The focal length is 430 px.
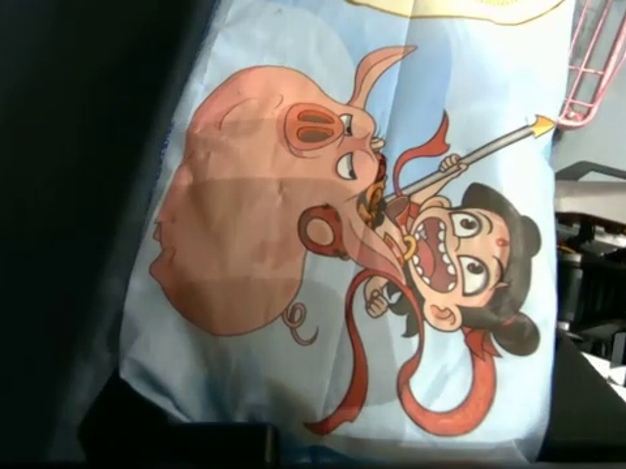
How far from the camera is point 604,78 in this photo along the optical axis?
45.15 inches

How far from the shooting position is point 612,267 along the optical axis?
878 millimetres

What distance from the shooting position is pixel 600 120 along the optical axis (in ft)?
3.711

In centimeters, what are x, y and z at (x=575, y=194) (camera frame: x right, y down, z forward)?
(54.7, -8.2, 90.8)

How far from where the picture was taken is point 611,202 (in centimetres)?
89.4

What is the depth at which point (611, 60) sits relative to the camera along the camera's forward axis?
1.163 m

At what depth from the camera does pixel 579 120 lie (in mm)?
1116

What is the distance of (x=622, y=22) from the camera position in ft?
3.906

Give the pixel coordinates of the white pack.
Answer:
(318, 261)

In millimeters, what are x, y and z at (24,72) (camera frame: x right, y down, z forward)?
(-145, -81, 213)

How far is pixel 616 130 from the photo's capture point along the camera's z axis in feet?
3.675
